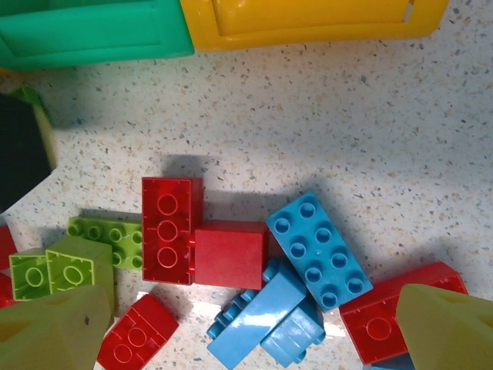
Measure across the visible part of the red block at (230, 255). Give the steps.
Real size ~ 3.9 cm
Edge pixels: (229, 287), (233, 221)
Size in the image = sqrt((233 - 229)**2 + (287 - 221)**2) = 66 px
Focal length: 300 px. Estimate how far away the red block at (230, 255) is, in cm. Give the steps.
Depth = focal length * real size / size in the image = 300 * 3.9 / 66 = 17.7 cm
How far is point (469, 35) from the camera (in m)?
0.164
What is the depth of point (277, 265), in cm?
17.3
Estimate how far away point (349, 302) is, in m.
0.169
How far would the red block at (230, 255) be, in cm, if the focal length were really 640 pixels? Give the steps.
Depth = focal length * real size / size in the image = 640 * 3.9 / 66 = 37.8 cm
